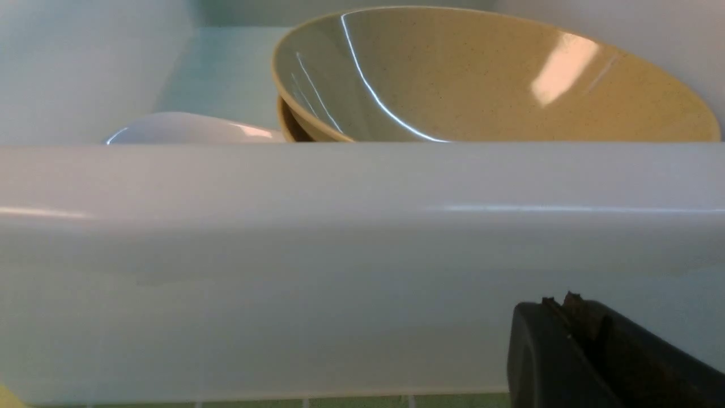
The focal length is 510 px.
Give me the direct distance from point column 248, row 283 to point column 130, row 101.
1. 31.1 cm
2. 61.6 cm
1.
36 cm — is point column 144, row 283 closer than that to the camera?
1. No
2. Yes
2.
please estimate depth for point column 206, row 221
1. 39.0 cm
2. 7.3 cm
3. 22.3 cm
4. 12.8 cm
4.
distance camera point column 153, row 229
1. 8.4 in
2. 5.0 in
2.
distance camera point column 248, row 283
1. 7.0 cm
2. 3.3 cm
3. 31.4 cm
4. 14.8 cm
4.
